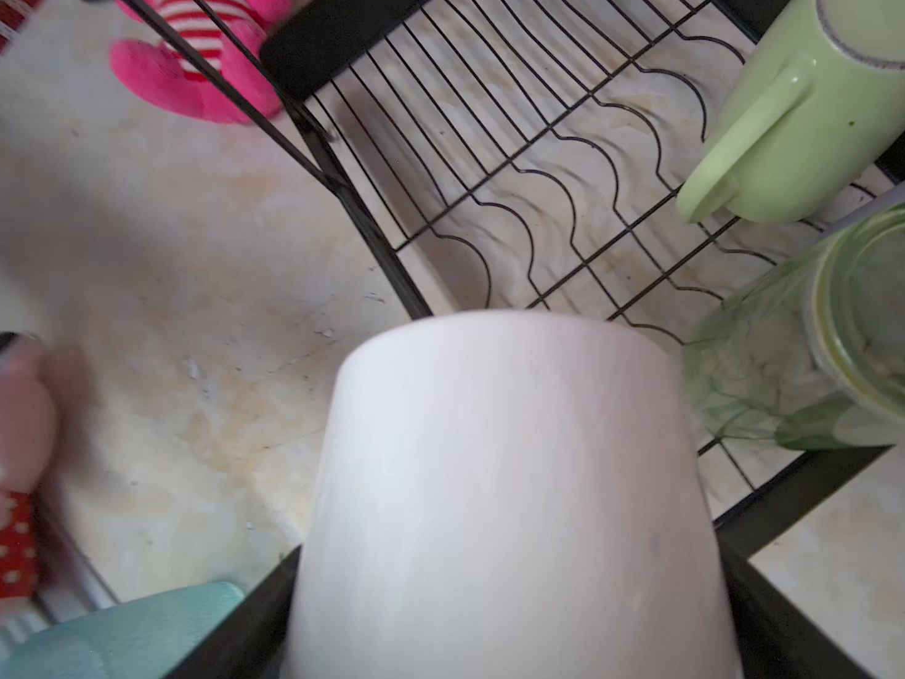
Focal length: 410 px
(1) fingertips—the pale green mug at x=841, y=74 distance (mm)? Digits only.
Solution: 223
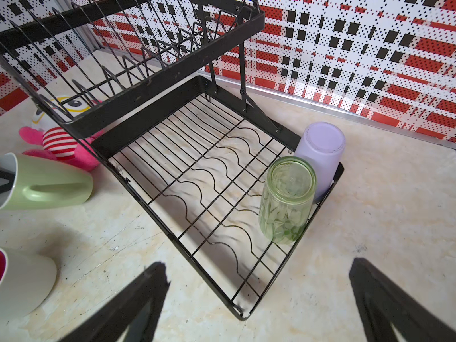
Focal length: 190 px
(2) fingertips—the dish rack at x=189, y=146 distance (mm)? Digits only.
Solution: 390
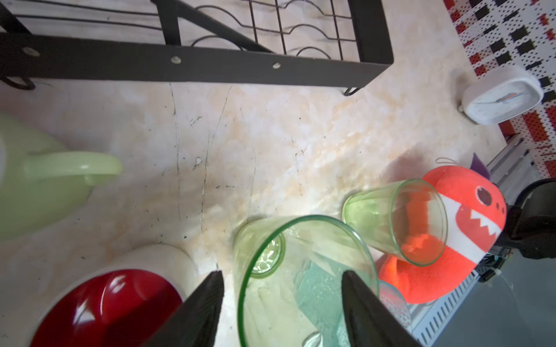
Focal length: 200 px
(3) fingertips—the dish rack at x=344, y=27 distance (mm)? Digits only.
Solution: 354
